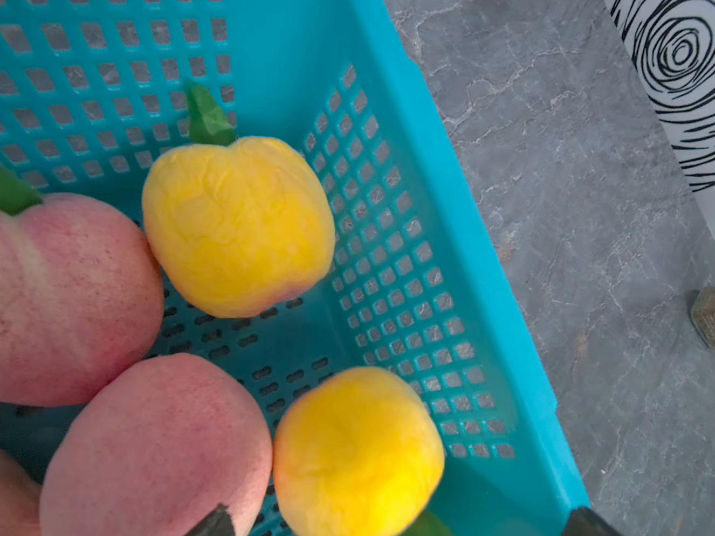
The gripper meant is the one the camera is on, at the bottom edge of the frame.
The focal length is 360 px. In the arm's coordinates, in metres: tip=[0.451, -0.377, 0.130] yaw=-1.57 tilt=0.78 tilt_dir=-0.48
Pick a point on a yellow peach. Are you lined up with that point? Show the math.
Yellow peach: at (358, 460)
Spot straight below the gripper: (351, 489)
Offset right in the image ≈ 0.003 m
Offset up in the image ≈ 0.009 m
Image right, in the arm's axes = (cos(yaw), sin(yaw)) = (cos(-1.57), sin(-1.57)) = (0.001, -1.000)
Image up, in the arm's axes = (-sin(yaw), cos(yaw)) = (1.000, 0.001)
Move = offset right × image right + offset up × image up = 0.003 × (0.001, -1.000) + 0.009 × (1.000, 0.001) = (0.009, -0.003) m
Target = tip + move = (0.451, -0.377) + (0.009, -0.003) = (0.460, -0.380) m
Length of the move = √(0.009² + (-0.003)²) = 0.009 m
Lined up (within 0.02 m)? 0.009 < 0.02, so yes
